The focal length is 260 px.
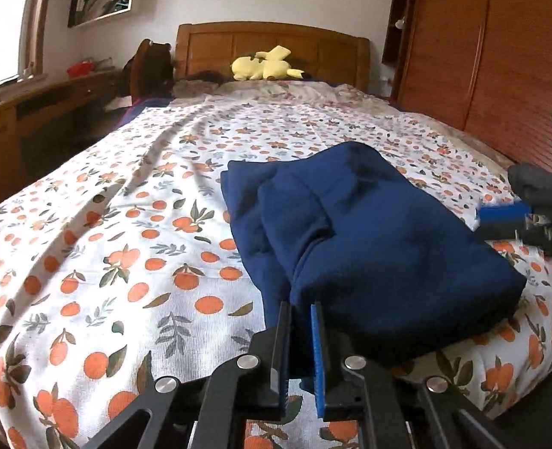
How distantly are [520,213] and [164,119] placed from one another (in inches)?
39.28

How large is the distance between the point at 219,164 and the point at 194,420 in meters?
0.436

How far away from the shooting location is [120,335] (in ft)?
0.495

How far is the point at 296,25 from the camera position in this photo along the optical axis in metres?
1.591

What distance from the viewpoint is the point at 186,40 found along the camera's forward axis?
151.8 centimetres

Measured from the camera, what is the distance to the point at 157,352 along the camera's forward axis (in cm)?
13.7

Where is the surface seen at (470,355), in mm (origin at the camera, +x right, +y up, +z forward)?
(151, -100, 145)

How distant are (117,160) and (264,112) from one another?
0.572 metres

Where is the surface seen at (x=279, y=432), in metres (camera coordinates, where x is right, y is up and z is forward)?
(-0.001, -0.116, 0.114)

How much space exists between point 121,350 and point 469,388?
25.0 centimetres

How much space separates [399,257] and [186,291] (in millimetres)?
156

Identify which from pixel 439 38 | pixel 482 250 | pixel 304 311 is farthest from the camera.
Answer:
pixel 439 38

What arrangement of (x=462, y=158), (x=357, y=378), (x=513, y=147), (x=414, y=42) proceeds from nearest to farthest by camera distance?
(x=357, y=378), (x=462, y=158), (x=513, y=147), (x=414, y=42)

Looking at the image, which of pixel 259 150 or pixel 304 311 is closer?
pixel 304 311

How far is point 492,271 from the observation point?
5.59 inches

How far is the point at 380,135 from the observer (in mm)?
782

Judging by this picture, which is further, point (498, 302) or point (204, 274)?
point (204, 274)

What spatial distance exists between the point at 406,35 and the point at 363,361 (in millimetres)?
2053

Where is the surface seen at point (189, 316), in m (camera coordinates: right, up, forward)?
(-0.061, -0.063, 0.170)

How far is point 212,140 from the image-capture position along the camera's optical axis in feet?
1.894

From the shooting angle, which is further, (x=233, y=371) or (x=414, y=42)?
(x=414, y=42)

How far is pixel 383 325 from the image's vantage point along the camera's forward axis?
12.4 centimetres

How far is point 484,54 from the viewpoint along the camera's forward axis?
767mm
